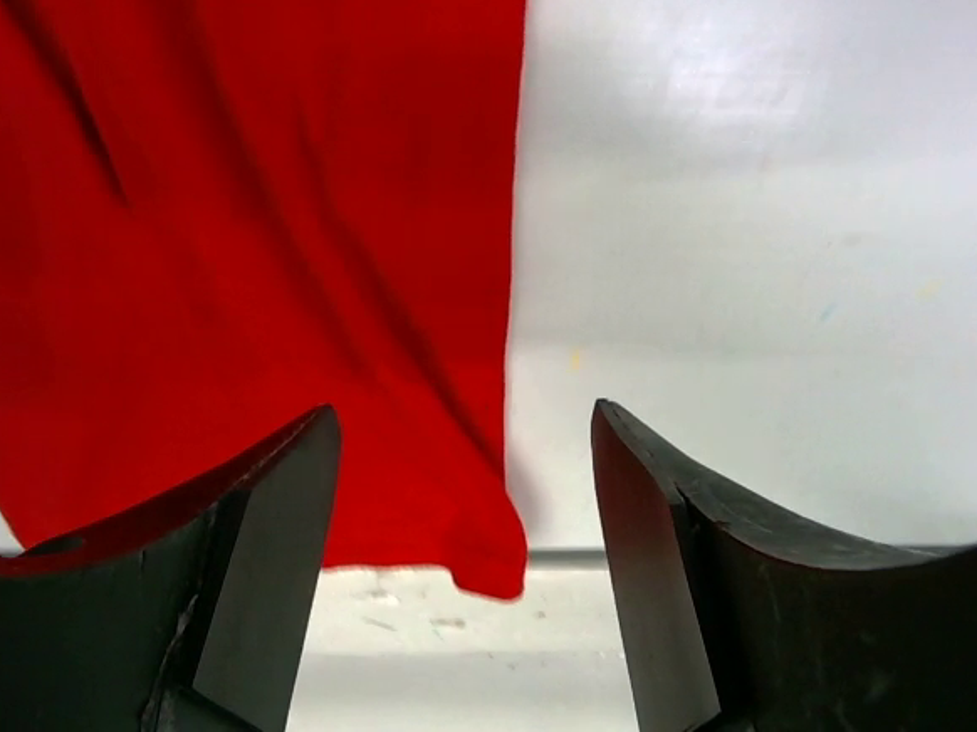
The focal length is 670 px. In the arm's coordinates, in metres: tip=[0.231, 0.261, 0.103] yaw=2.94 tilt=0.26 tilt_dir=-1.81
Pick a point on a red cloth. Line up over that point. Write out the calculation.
Red cloth: pixel (234, 136)
Where the gripper would land: (469, 255)
Error right in the picture ≈ -0.065 m
Error up in the picture ≈ 0.042 m
Picture right, in the arm's axes = (cos(yaw), sin(yaw)) = (cos(2.94), sin(2.94)) = (-0.980, 0.200)
Picture up, in the arm's axes = (-sin(yaw), cos(yaw)) = (-0.200, -0.980)
Move = error right × picture right + error up × picture up = -0.065 × (-0.980, 0.200) + 0.042 × (-0.200, -0.980) = (0.055, -0.054) m
New position = tip + move = (0.231, 0.261) + (0.055, -0.054) = (0.286, 0.207) m
Distance to move = √(0.055² + (-0.054)²) = 0.077 m
Lined up before moving (within 0.02 m)? 0.077 ≥ 0.02, so no
